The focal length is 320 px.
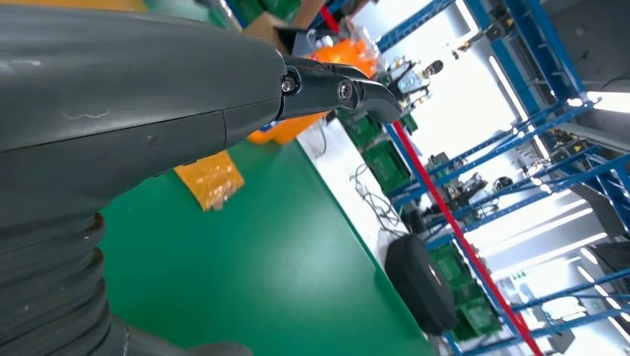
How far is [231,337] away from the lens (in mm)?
387

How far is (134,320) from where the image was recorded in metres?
0.310
